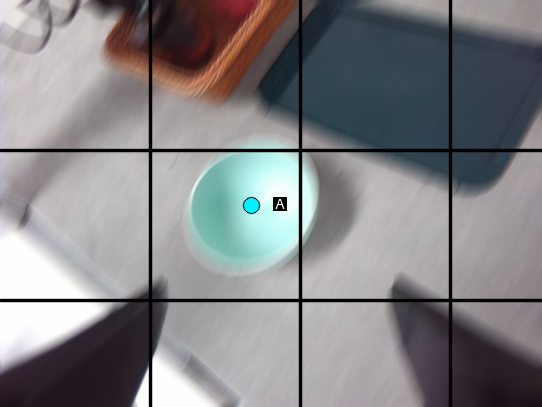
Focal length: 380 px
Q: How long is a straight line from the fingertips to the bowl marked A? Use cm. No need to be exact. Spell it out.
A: Twenty-seven centimetres.
